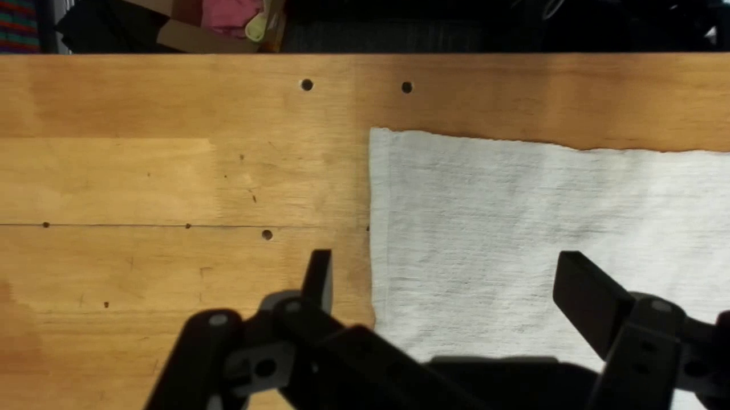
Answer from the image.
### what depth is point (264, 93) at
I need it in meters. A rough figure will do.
0.34 meters

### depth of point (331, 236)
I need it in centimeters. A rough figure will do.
36 centimeters

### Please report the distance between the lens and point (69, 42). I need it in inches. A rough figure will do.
41 inches

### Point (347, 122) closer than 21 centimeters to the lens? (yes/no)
no

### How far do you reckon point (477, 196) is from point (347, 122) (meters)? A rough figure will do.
0.12 meters

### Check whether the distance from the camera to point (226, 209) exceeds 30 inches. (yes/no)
no

